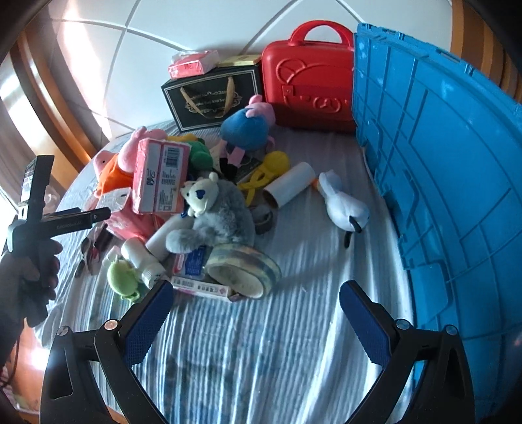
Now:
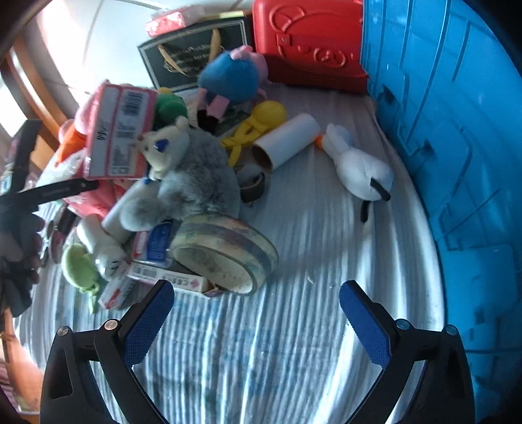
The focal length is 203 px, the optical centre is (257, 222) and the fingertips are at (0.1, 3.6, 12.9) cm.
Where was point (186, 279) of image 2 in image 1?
[216, 287]
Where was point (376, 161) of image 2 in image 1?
[355, 202]
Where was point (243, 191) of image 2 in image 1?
[257, 226]
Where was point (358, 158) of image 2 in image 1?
[340, 200]
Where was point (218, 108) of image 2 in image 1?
[236, 157]
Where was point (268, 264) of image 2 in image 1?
[274, 278]
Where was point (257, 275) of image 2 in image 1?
[266, 285]
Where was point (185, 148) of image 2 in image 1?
[216, 196]
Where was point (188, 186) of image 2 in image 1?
[219, 224]
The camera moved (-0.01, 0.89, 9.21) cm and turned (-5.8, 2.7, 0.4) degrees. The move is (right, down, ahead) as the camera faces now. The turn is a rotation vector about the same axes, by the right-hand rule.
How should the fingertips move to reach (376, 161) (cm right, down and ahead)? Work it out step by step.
Same point in image 1: (355, 202)
Lens distortion: too large to triangulate
Depth ≈ 19.5 cm
Right of the camera ≈ 13.6 cm
Down from the camera ≈ -7.0 cm
From the fingertips = (right, down, depth) - fingertips = (13.6, -7.0, 19.5) - (0.1, 3.6, 12.9) = (13.5, -10.6, 6.6) cm
Would the fingertips close on that exact spot? no
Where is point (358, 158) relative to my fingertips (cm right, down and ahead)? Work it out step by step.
Same point in image 1: (340, 200)
Lens distortion: too large to triangulate
Depth ≈ 20.1 cm
Right of the camera ≈ 11.5 cm
Down from the camera ≈ -7.3 cm
From the fingertips = (right, down, depth) - fingertips = (11.5, -7.3, 20.1) - (0.1, 3.6, 12.9) = (11.4, -10.9, 7.2) cm
Would the fingertips close on that exact spot? no
